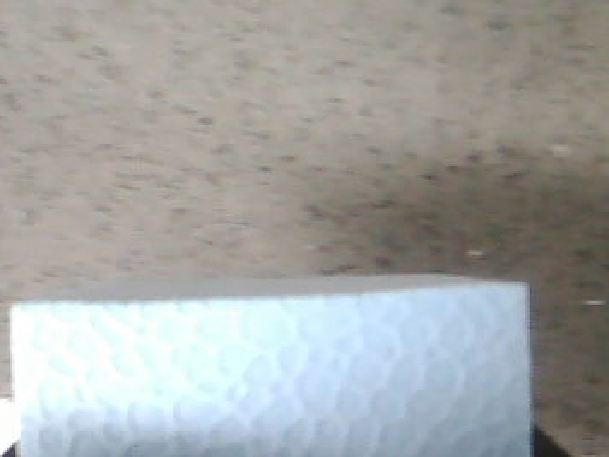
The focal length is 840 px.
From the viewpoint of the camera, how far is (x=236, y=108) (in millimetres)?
246

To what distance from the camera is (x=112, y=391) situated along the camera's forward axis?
0.095 meters

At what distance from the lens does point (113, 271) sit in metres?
0.246

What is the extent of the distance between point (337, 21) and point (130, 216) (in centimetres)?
8.3

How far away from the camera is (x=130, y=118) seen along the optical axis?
0.249m

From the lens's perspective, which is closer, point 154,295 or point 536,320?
point 154,295

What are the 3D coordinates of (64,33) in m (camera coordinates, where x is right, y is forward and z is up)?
(-0.073, 0.254, 0.059)

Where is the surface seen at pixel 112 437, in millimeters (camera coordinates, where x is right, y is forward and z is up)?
(-22, 94, -24)

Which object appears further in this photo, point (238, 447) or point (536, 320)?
point (536, 320)

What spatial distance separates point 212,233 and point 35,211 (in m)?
0.055

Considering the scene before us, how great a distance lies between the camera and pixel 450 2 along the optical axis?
0.241m

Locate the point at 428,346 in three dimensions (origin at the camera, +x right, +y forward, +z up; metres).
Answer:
(0.014, 0.097, -0.014)

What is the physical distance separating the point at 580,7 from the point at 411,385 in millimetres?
172

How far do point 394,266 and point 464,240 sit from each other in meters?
0.020

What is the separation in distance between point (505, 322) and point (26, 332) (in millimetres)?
55

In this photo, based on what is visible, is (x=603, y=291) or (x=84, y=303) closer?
(x=84, y=303)

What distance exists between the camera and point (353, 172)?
240 millimetres

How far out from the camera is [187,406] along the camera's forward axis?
95 mm

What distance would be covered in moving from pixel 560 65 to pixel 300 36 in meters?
0.073

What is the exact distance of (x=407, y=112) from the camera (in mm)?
240

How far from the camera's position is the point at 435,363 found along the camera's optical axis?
0.318 ft
